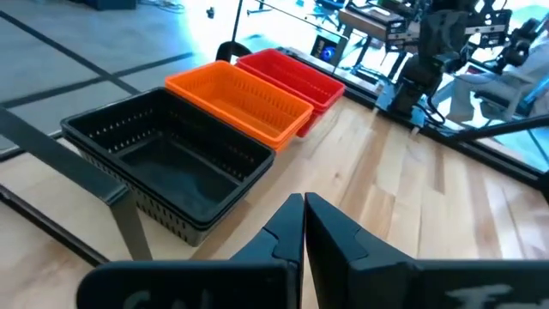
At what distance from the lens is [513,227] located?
1.600ft

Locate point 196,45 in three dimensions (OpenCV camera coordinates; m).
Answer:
(-0.828, -1.159, 2.854)

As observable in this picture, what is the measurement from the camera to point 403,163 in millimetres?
551

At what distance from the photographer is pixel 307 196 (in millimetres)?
103

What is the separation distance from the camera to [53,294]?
23.3 cm

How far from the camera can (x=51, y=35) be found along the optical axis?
7.215 ft

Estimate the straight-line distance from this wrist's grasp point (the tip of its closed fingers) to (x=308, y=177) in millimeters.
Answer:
334

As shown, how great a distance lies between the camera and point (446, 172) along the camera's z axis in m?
0.571

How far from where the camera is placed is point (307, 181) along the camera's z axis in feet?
1.416

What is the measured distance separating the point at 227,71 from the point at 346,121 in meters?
0.323

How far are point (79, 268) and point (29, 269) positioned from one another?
0.123ft

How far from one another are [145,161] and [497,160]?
2.418ft

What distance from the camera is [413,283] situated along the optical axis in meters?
0.036

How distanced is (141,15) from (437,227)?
140.05 inches

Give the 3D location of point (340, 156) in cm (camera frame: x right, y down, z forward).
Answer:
(11.5, -0.2, 50.8)

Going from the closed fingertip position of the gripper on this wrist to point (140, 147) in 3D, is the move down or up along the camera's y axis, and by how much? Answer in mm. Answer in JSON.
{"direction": "up", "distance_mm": 30}

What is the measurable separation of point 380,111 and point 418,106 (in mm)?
91

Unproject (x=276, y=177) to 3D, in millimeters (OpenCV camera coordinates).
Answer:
(-1, 30, 421)

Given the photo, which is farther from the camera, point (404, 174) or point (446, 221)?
point (404, 174)

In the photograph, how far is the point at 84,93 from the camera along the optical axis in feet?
5.857

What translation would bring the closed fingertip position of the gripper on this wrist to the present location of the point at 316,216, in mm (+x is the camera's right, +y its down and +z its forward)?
(2, -1, -26)

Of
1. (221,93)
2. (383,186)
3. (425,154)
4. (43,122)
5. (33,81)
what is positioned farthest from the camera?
(33,81)

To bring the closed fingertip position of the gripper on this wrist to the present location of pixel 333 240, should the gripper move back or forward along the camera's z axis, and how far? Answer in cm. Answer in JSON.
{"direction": "back", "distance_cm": 4.2}

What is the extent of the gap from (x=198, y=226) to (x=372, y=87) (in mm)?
710

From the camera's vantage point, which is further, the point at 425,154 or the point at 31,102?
the point at 31,102

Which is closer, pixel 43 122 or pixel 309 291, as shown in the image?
pixel 309 291

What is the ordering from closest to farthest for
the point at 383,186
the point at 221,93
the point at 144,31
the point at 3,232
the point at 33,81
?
the point at 3,232, the point at 221,93, the point at 383,186, the point at 33,81, the point at 144,31
